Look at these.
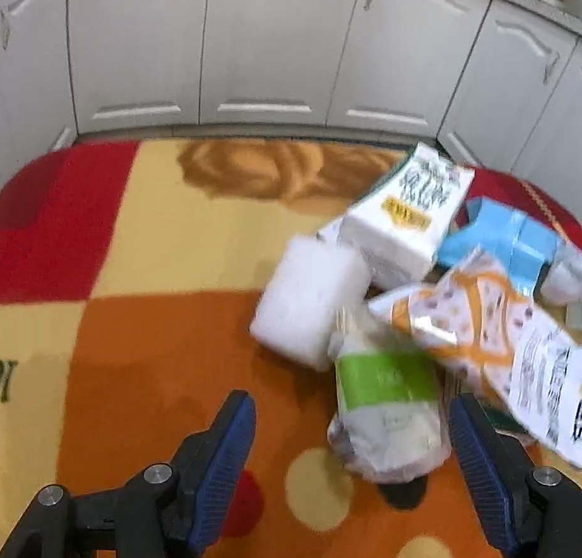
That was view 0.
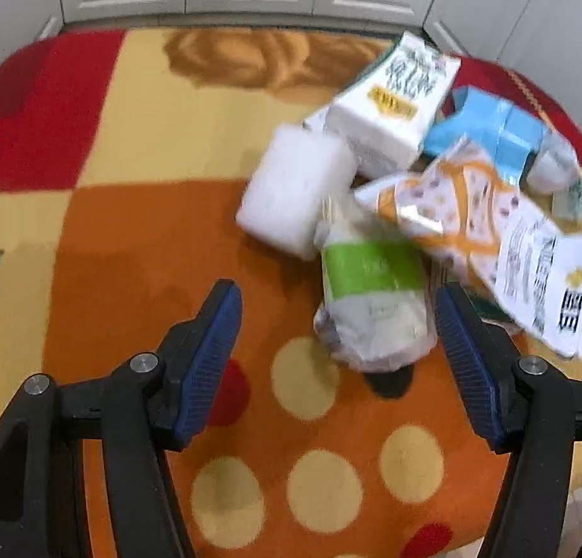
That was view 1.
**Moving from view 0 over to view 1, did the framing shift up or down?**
down

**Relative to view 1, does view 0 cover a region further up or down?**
up

